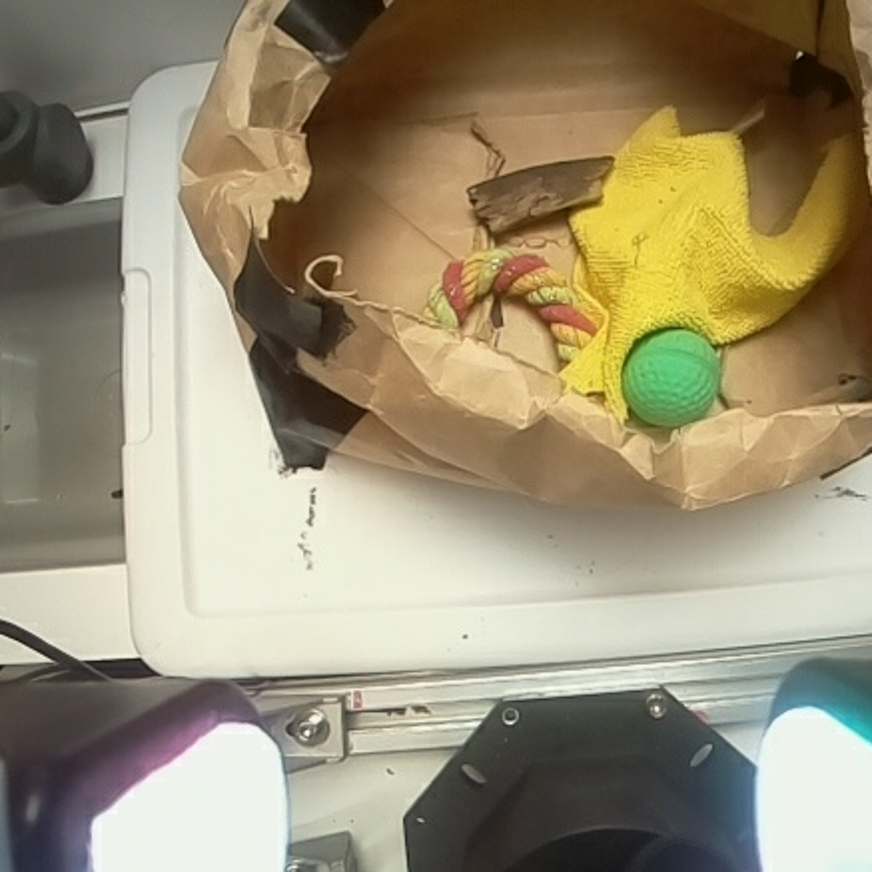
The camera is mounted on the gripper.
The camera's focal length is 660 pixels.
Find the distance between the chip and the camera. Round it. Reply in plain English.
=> About 11 inches from the camera.
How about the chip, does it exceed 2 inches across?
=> No.
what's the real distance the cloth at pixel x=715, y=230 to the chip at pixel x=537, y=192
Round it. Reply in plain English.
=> The distance is about 3 inches.
